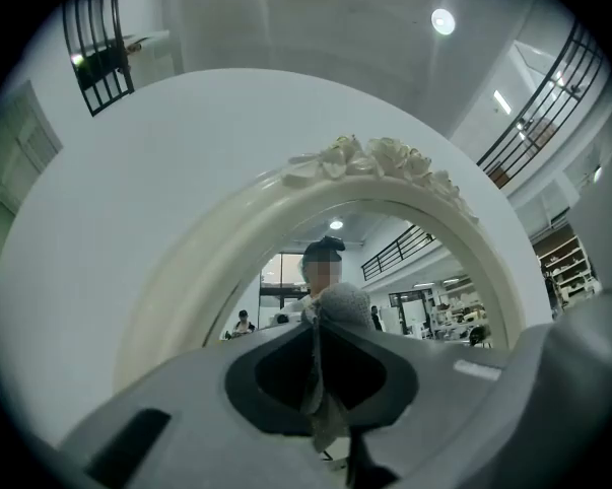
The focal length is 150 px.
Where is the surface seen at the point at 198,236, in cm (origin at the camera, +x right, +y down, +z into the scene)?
(-7.2, -0.5, 9.1)

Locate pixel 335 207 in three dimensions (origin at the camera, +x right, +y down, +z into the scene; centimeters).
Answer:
(3.1, -3.9, 15.7)

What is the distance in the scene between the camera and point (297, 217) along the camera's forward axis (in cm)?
12.9

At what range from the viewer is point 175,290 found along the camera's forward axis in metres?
0.074

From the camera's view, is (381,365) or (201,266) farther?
(201,266)

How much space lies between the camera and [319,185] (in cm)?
13.0

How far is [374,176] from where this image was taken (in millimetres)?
154

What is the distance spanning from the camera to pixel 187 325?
0.069 metres

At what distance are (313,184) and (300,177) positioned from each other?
0.040 feet

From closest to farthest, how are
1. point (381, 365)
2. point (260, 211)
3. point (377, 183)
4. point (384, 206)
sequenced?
point (381, 365) < point (260, 211) < point (377, 183) < point (384, 206)

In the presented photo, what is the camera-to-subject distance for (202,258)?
0.085 metres

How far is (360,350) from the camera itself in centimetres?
6.7

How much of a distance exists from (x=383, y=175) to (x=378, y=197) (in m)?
0.029

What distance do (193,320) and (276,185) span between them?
0.368 feet

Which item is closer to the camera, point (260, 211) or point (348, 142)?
point (260, 211)

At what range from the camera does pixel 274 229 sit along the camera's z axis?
0.377 ft

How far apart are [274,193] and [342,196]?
7.2 centimetres
